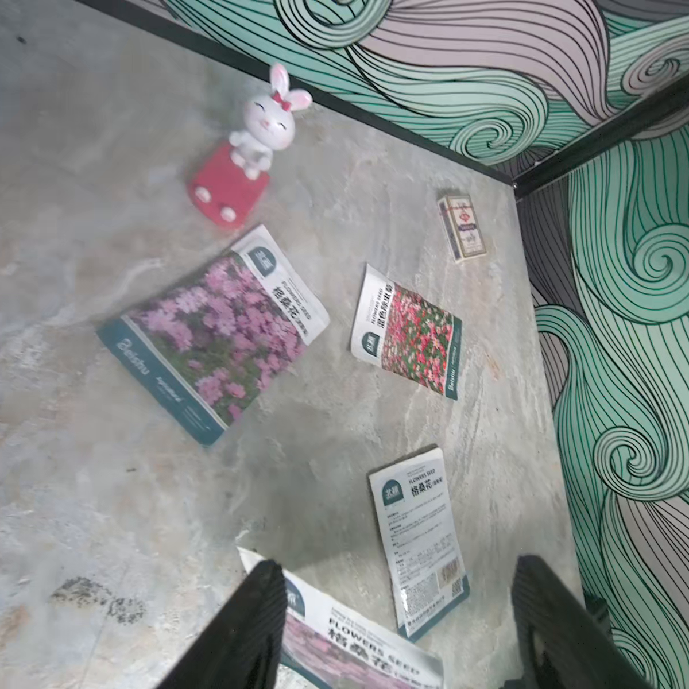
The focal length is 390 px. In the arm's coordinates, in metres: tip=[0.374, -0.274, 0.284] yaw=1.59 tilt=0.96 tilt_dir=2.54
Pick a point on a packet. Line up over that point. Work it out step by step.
Packet: pixel (403, 333)
Going straight down, the gripper lands at: (175, 499)
Offset right in the picture ≈ 0.225 m
Offset up in the picture ≈ 0.167 m
Picture right, in the arm's axes = (cos(yaw), sin(yaw)) = (cos(1.59), sin(1.59)) = (-0.019, 1.000)
Picture up, in the arm's axes = (-sin(yaw), cos(yaw)) = (-1.000, -0.019)
Move = offset right × picture right + offset up × picture up = 0.225 × (-0.019, 1.000) + 0.167 × (-1.000, -0.019) = (-0.171, 0.222) m
Target = tip + move = (0.374, -0.274) + (-0.171, 0.222) = (0.203, -0.052) m
Length of the move = √((-0.171)² + 0.222²) = 0.280 m
Already lined up (within 0.02 m)? 0.280 ≥ 0.02, so no
